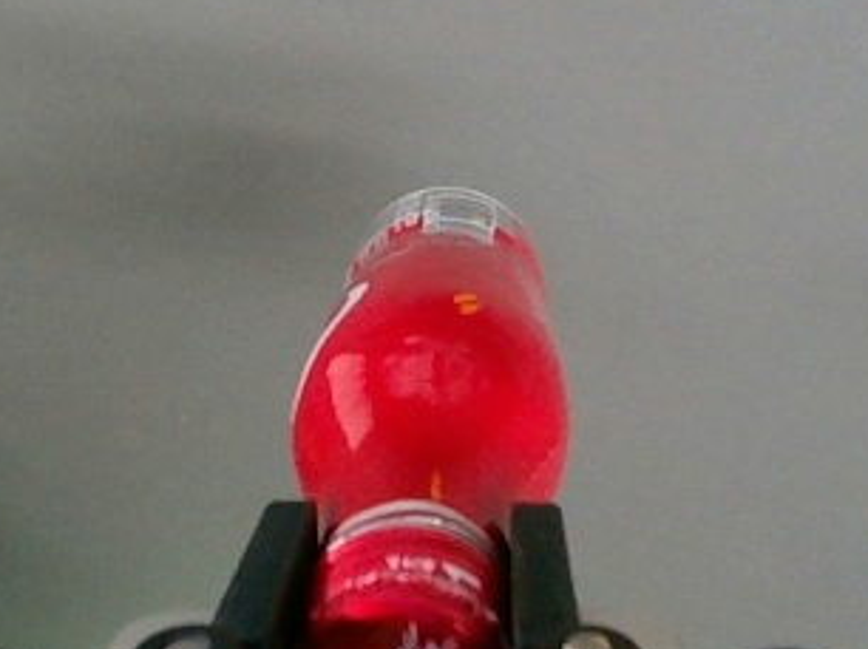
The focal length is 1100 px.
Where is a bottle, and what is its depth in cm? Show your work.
Position in the image: (432, 395)
Opposite edges: (302, 484), (557, 484)
Span in pixels = 557 − 302 = 255 px
Physical span ≈ 4.0 cm
Depth = focal length × physical span ÷ span in pixels = 1100 × 4.0 ÷ 255 = 17.3 cm
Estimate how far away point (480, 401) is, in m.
0.16
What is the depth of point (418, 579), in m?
0.12
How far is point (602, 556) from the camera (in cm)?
64.9
